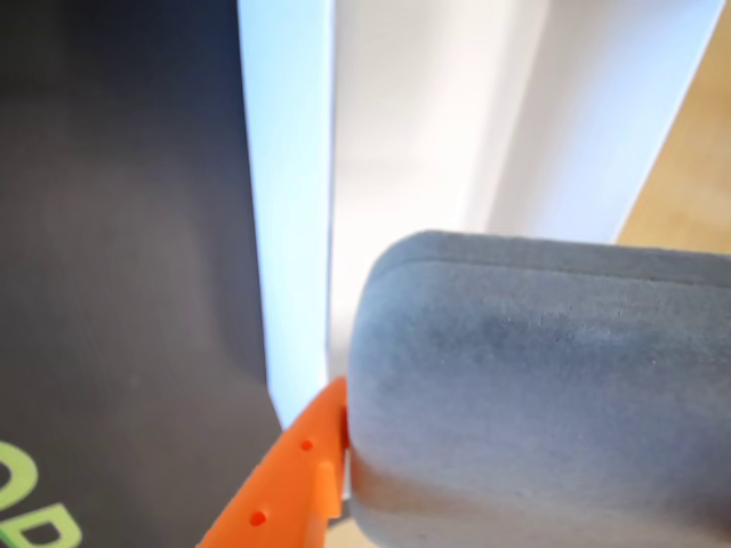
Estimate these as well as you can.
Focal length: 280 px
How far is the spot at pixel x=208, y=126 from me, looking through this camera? 22.6cm
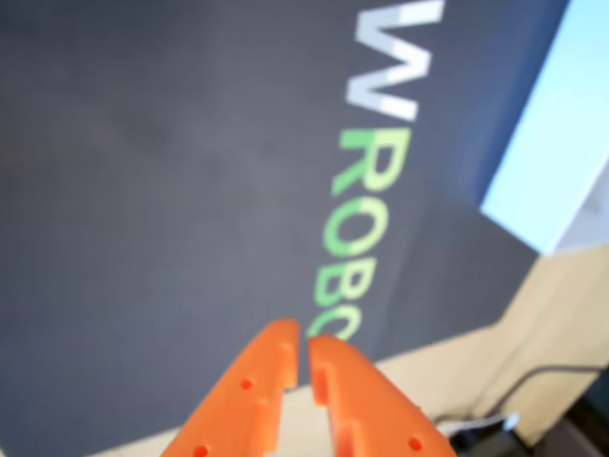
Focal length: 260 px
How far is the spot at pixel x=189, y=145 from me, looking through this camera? 12.9cm
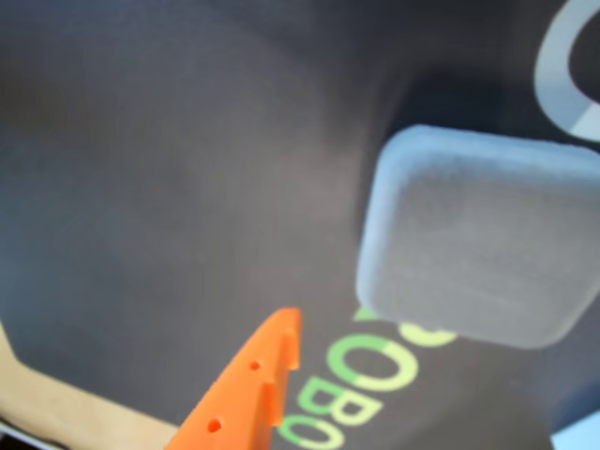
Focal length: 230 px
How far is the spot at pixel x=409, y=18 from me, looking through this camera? 8.8cm
